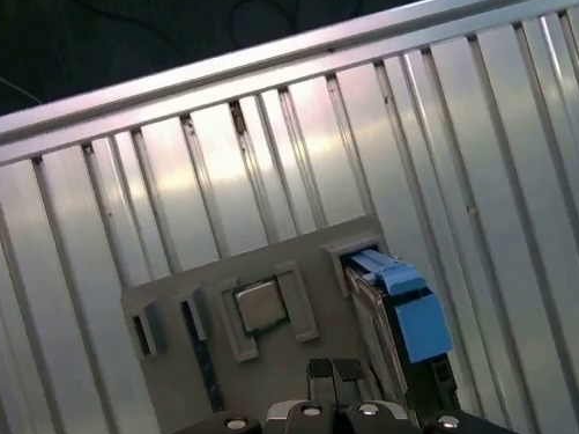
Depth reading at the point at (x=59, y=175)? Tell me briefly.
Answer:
Close to 361 mm.
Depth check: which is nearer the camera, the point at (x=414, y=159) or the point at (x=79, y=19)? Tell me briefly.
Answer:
The point at (x=414, y=159) is closest.
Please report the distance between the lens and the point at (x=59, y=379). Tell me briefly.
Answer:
Roughly 361 mm from the viewpoint.
